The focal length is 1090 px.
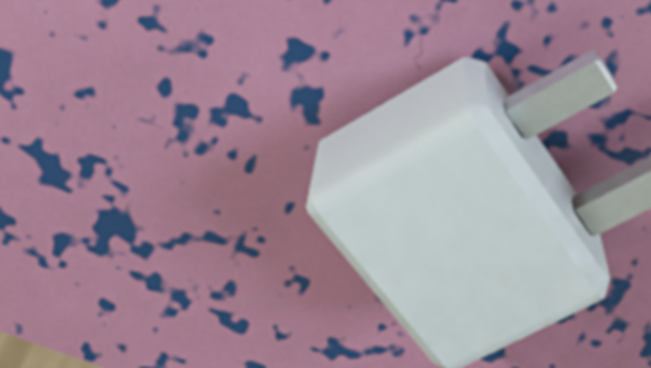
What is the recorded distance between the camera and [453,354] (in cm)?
18.4

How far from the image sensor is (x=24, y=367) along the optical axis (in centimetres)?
22.4

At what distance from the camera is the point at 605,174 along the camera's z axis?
0.616 ft

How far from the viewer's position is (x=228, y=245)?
20.3 centimetres

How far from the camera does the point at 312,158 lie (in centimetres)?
19.2

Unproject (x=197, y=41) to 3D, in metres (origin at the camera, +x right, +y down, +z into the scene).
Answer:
(-0.021, -0.024, 0.182)

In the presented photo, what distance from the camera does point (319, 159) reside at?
0.180 meters

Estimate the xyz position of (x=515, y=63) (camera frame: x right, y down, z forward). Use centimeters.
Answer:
(3.2, -2.0, 17.8)

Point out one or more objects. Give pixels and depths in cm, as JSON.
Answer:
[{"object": "plug", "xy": [476, 206], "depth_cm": 16.8}]

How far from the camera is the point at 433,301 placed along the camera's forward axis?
178mm

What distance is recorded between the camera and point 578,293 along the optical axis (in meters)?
0.175
